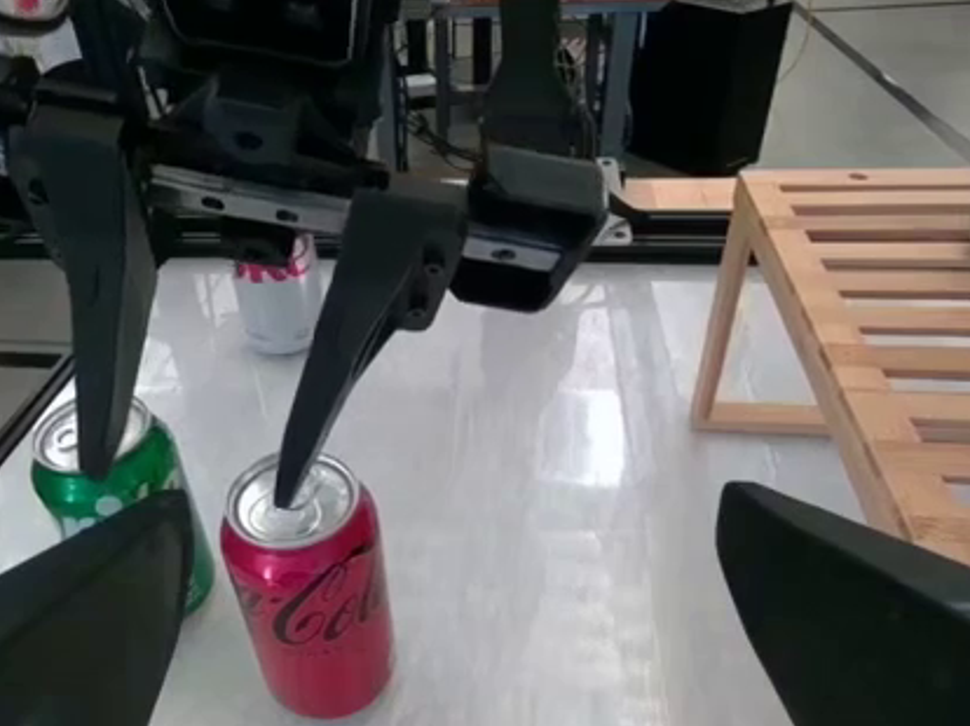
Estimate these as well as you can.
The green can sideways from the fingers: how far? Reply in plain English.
Should be 0.145m to the left.
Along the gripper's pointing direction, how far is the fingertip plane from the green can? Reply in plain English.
Around 0.204m to go.
